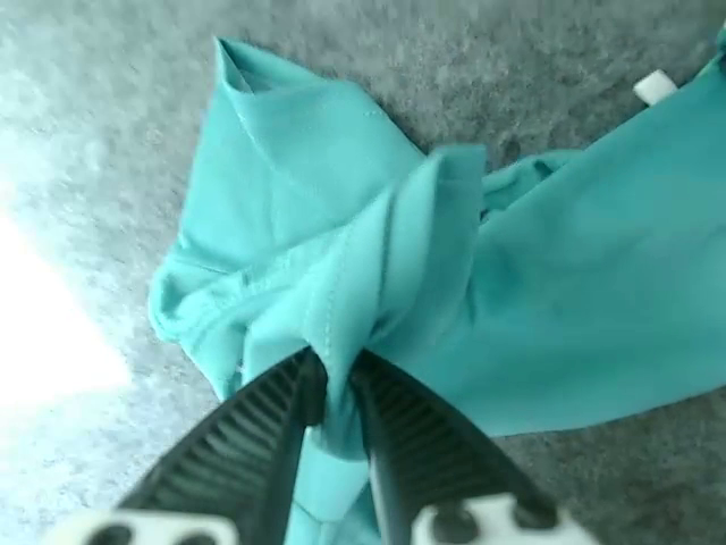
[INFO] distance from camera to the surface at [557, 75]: 20.2 centimetres
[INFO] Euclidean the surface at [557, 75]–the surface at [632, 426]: 14.2 centimetres
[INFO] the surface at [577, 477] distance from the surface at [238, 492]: 17.3 centimetres
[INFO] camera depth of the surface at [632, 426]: 20.6 centimetres
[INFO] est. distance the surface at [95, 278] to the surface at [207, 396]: 7.6 centimetres
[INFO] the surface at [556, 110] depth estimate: 20.3 centimetres
